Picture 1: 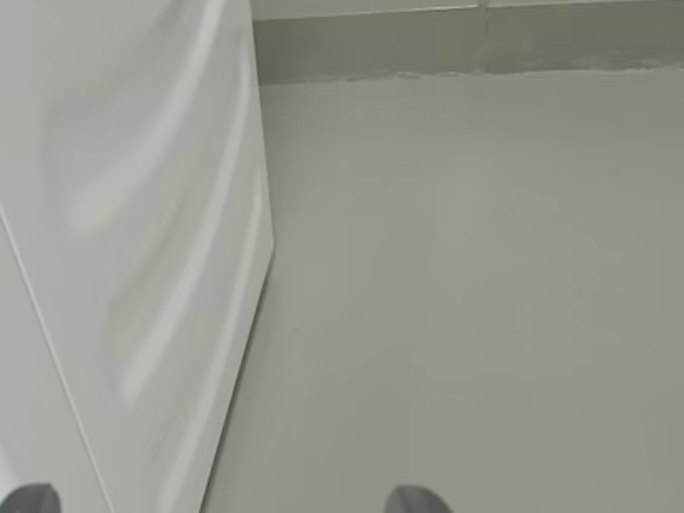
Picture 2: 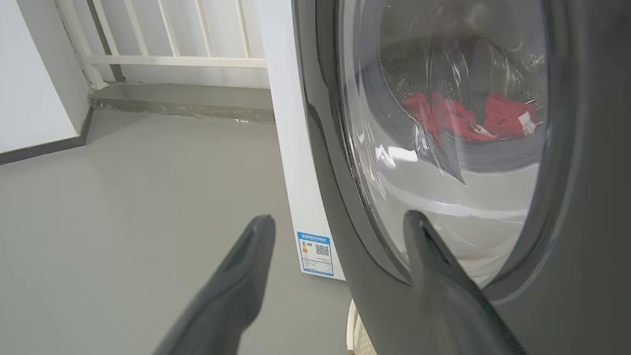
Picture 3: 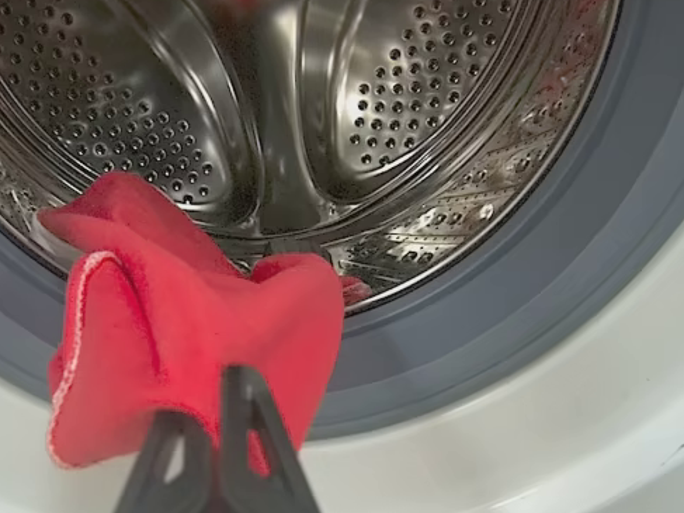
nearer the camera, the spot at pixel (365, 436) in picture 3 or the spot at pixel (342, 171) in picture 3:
The spot at pixel (365, 436) in picture 3.
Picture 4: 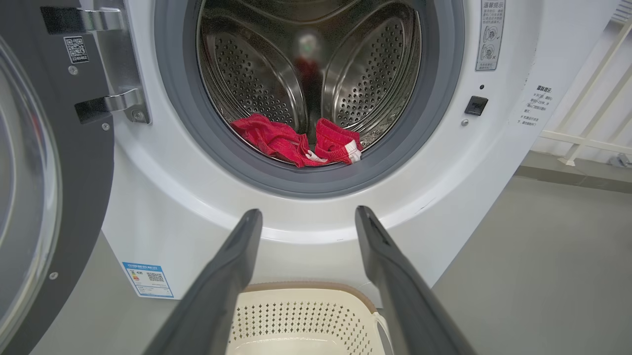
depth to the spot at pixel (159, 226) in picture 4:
32.6cm.
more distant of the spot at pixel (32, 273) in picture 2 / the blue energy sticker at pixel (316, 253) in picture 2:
The spot at pixel (32, 273) in picture 2.
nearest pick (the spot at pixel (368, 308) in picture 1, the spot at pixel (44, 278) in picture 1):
The spot at pixel (44, 278) in picture 1.
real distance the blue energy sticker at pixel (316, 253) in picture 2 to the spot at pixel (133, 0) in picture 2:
125.3cm.
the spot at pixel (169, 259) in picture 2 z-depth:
73.6cm.
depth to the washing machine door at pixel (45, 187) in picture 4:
18.1cm.
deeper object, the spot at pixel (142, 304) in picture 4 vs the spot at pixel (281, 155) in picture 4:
The spot at pixel (142, 304) in picture 4.
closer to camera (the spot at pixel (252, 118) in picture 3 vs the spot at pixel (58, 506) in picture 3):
The spot at pixel (58, 506) in picture 3.
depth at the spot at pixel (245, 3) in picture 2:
112.2cm.
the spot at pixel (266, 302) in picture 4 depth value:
40.1cm.
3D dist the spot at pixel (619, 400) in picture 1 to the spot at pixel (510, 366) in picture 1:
6.8cm.
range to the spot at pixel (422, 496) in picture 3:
31.5cm.
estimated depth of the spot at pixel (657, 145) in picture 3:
24.6cm.
